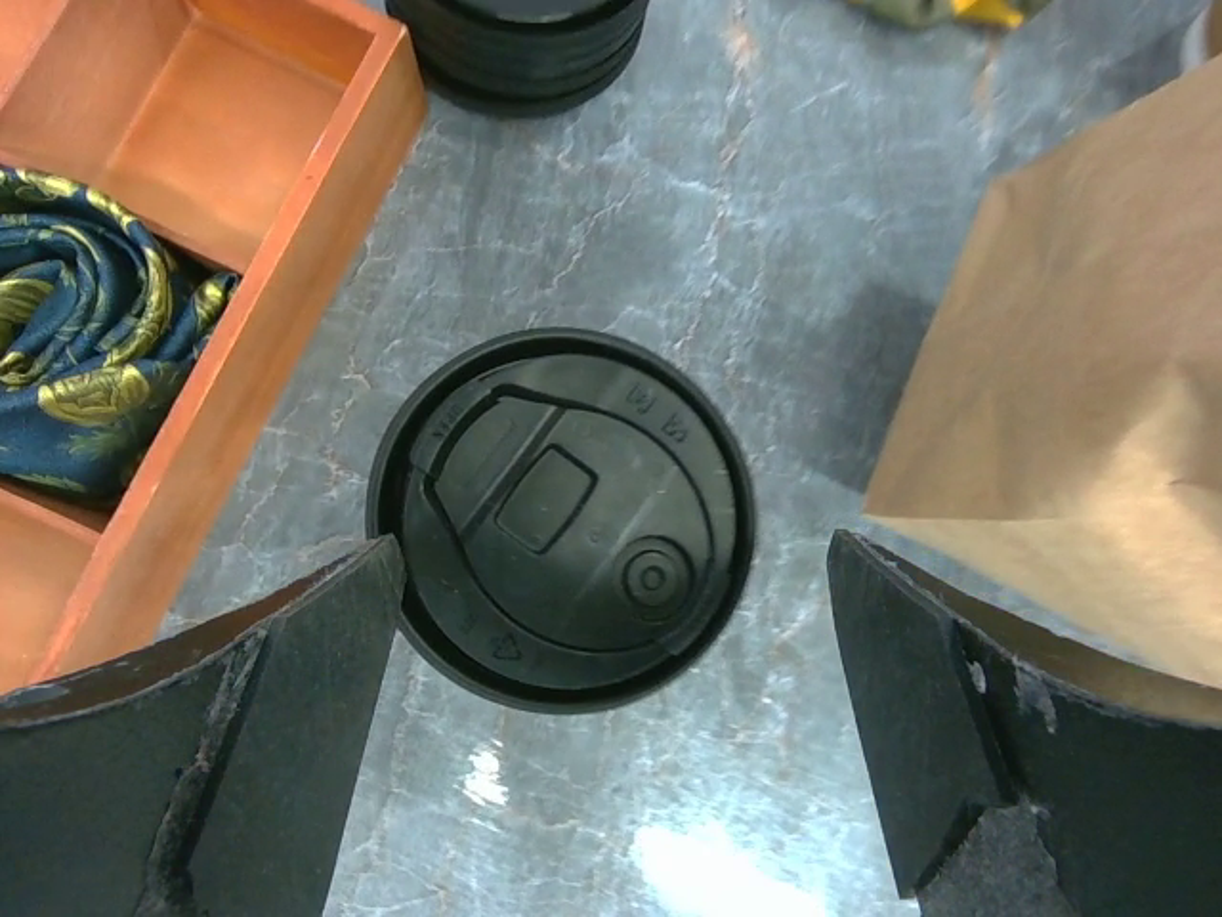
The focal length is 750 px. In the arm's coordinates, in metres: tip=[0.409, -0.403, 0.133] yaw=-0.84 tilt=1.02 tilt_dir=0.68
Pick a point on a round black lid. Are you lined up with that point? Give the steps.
Round black lid: pixel (562, 488)
Spot straight below the gripper: (610, 555)
Gap right in the image ~ -0.010 m
Gap up in the image ~ 0.014 m
Image right, in the arm's axes = (cos(yaw), sin(yaw)) = (cos(-0.84), sin(-0.84)) = (0.667, -0.745)
Image up, in the arm's axes = (-sin(yaw), cos(yaw)) = (0.745, 0.667)
Move = gap right * image right + gap up * image up = -0.010 * (0.667, -0.745) + 0.014 * (0.745, 0.667) = (0.004, 0.017) m
New position = tip + move = (0.409, -0.403) + (0.004, 0.017) = (0.413, -0.386) m
Length of the move = sqrt(0.004**2 + 0.017**2) = 0.017 m
Lined up (within 0.02 m)? 0.017 < 0.02, so yes
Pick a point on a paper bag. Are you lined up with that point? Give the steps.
Paper bag: pixel (1054, 449)
Spot straight below the gripper: (610, 555)
Gap right in the image ~ 0.096 m
Gap up in the image ~ 0.022 m
Image right, in the arm's axes = (cos(yaw), sin(yaw)) = (cos(-0.84), sin(-0.84)) = (0.667, -0.745)
Image up, in the arm's axes = (-sin(yaw), cos(yaw)) = (0.745, 0.667)
Move = gap right * image right + gap up * image up = 0.096 * (0.667, -0.745) + 0.022 * (0.745, 0.667) = (0.080, -0.057) m
New position = tip + move = (0.409, -0.403) + (0.080, -0.057) = (0.489, -0.460) m
Length of the move = sqrt(0.080**2 + (-0.057)**2) = 0.098 m
Lined up (within 0.02 m)? 0.098 >= 0.02, so no
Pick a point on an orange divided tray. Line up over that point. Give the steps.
Orange divided tray: pixel (252, 125)
Spot straight below the gripper: (610, 555)
Gap right in the image ~ -0.120 m
Gap up in the image ~ 0.153 m
Image right, in the arm's axes = (cos(yaw), sin(yaw)) = (cos(-0.84), sin(-0.84)) = (0.667, -0.745)
Image up, in the arm's axes = (-sin(yaw), cos(yaw)) = (0.745, 0.667)
Move = gap right * image right + gap up * image up = -0.120 * (0.667, -0.745) + 0.153 * (0.745, 0.667) = (0.034, 0.191) m
New position = tip + move = (0.409, -0.403) + (0.034, 0.191) = (0.443, -0.212) m
Length of the move = sqrt(0.034**2 + 0.191**2) = 0.194 m
Lined up before moving (within 0.02 m)? 0.194 >= 0.02, so no
